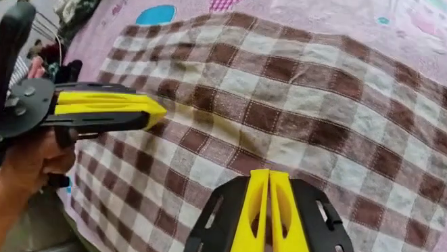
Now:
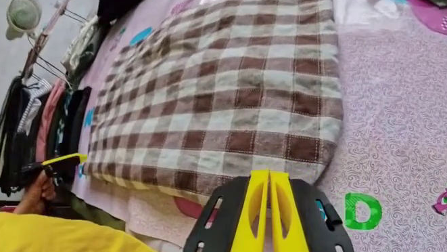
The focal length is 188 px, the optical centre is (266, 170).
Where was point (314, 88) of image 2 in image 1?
out of view
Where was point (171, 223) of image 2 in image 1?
out of view
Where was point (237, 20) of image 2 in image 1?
[349, 141]
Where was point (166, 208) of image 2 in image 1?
out of view
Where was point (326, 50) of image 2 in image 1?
out of view
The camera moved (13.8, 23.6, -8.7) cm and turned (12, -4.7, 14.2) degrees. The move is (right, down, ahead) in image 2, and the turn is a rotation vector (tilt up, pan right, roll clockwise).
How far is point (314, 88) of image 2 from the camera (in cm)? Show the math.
Match in image 1: out of view, so can't triangulate
Estimated depth ≈ 20.4 cm
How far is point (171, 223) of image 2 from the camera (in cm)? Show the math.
Match in image 1: out of view, so can't triangulate
Estimated depth ≈ 27.2 cm
